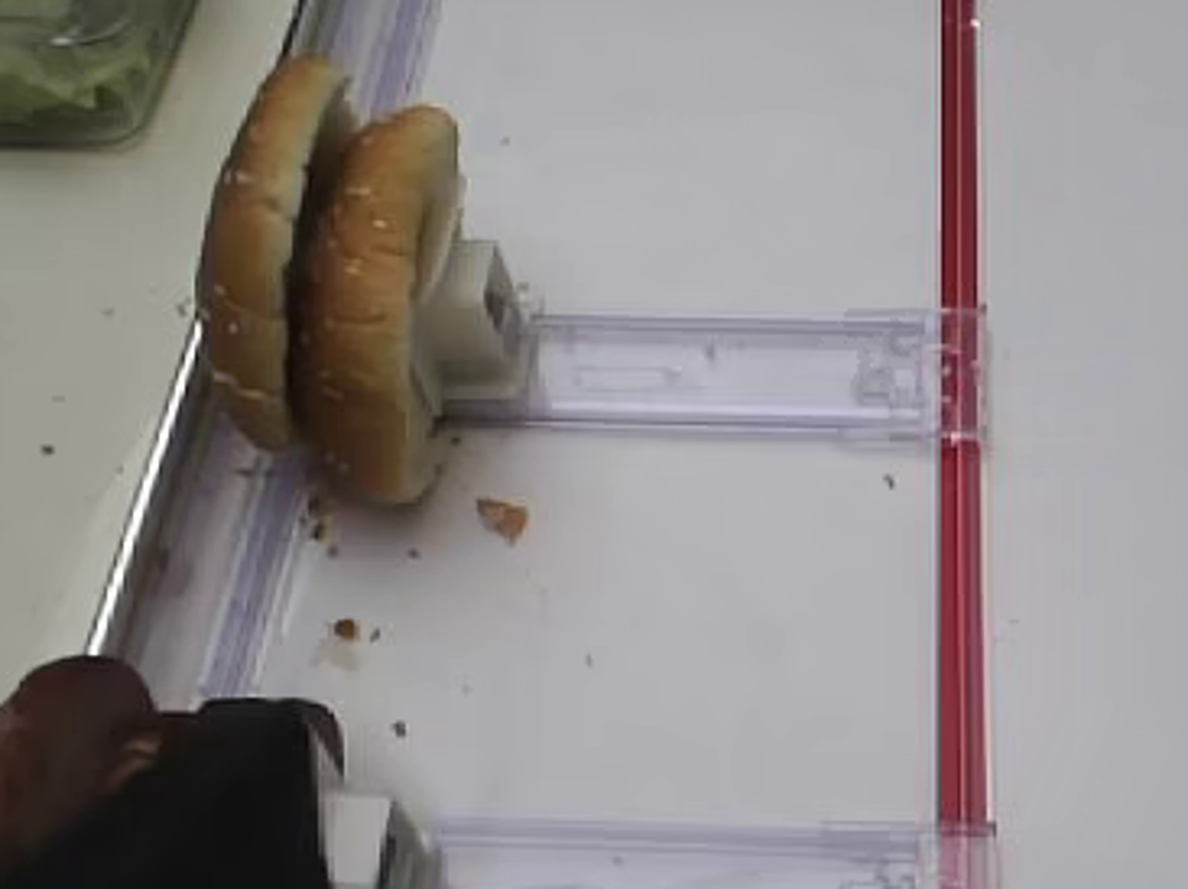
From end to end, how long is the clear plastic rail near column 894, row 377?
11.3 cm
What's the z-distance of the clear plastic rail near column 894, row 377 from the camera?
40.1 cm
